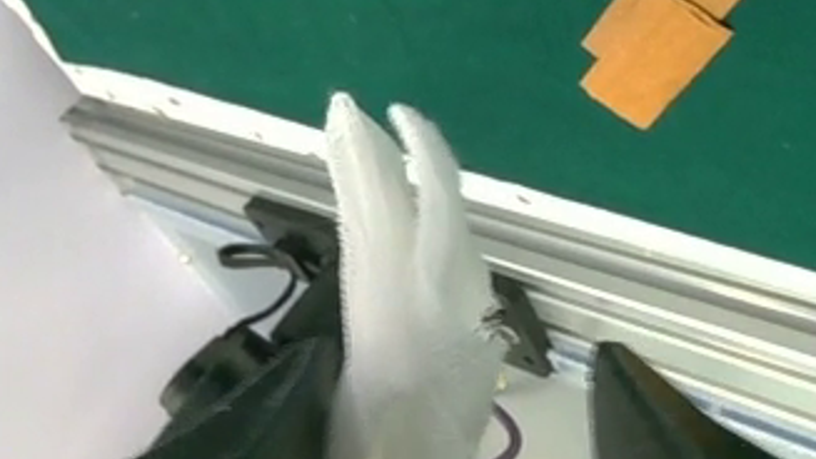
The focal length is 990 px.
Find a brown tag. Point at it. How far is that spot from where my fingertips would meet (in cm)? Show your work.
Where the fingertips would meet: at (462, 360), depth ≈ 14.9 cm
Brown tag: at (647, 66), depth ≈ 27.7 cm
Forward = object depth − fingertip depth = 27.7 − 14.9 = 12.8 cm
Right of the fingertips ≈ 5.1 cm
Down from the fingertips ≈ -6.8 cm
Total distance = √(forward² + right² + down²) = √(12.8² + 5.1² + (-6.8)²) = 15.4 cm
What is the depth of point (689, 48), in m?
0.262
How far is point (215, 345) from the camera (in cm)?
46.2
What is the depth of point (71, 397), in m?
0.731
